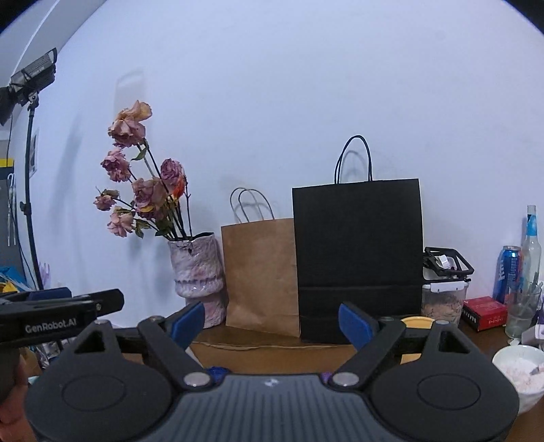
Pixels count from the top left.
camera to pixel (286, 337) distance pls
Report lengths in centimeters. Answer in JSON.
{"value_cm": 54.6}

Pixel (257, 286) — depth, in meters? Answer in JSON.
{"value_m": 0.583}

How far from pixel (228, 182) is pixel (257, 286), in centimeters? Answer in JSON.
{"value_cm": 27.8}

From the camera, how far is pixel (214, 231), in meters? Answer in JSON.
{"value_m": 0.682}

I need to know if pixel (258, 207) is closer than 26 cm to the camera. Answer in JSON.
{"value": false}

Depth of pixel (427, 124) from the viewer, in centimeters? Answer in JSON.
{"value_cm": 44.6}

